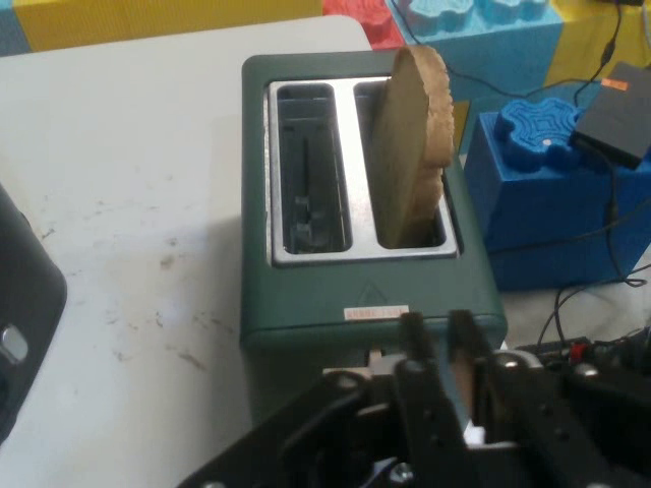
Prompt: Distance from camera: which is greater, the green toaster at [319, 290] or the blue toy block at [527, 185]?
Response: The blue toy block.

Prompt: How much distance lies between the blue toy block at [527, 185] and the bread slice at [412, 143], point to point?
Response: 24.4 in.

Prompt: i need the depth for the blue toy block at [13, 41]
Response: 34.5 in.

